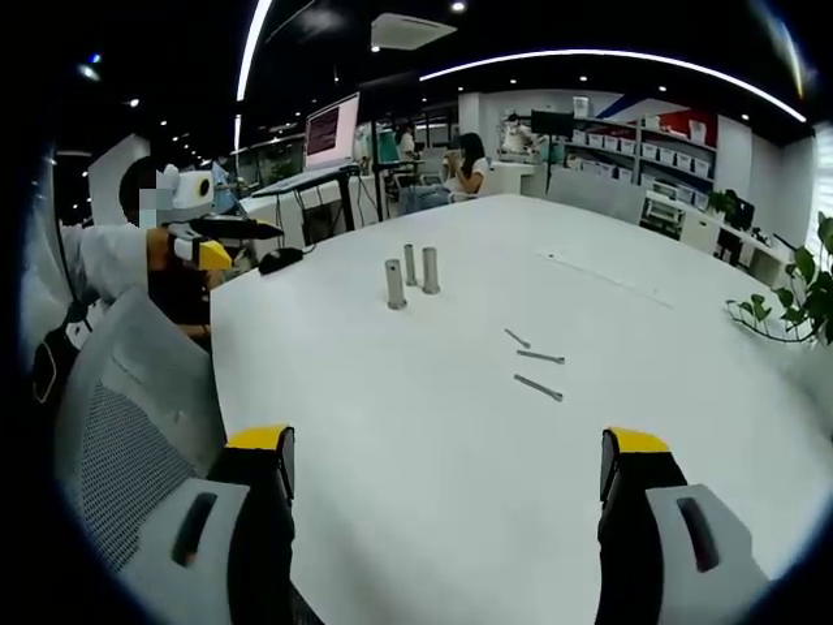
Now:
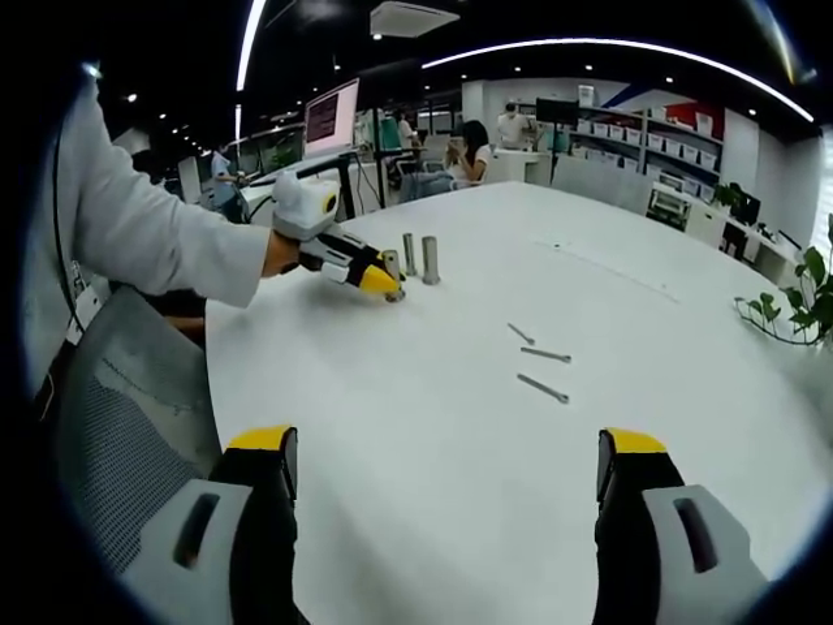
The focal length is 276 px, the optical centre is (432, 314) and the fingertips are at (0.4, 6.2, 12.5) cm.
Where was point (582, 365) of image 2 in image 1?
[575, 367]
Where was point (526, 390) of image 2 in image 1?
[522, 390]
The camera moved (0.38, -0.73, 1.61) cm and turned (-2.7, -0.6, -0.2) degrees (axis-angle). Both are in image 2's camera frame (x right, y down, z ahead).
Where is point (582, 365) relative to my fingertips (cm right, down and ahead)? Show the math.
Same point in image 1: (575, 367)
Lens distortion: too large to triangulate
Estimated depth ≈ 24.3 cm
Right of the camera ≈ 15.0 cm
Down from the camera ≈ 5.1 cm
Offset = (right, down, depth) − fingertips = (15.0, 5.1, 24.3) − (0.4, 6.2, 12.5) = (14.6, -1.1, 11.8) cm
Is that point where the fingertips would close? no
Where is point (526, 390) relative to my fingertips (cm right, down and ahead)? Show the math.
Same point in image 1: (522, 390)
Lens distortion: small
Corrected for the turn = (522, 390) rotated by (2.7, 0.6, 0.2) degrees = (524, 377)
Parallax in y = 377 − 390 = -13 px
Pixels from centre = 377 − 314 = 63 px
Depth = (focal length × move down − pixels from centre × move ahead) ÷ parallax = (276 × (-0.73) − 63 × 1.61) ÷ (-13) = (-201.48 − 101.43) ÷ (-13) = -302.91 ÷ (-13) = 23.3 cm
Right of the camera ≈ 8.4 cm
Down from the camera ≈ 6.9 cm
Offset = (right, down, depth) − fingertips = (8.4, 6.9, 23.3) − (0.4, 6.2, 12.5) = (8.0, 0.7, 10.8) cm
Is that point where the fingertips would close? no
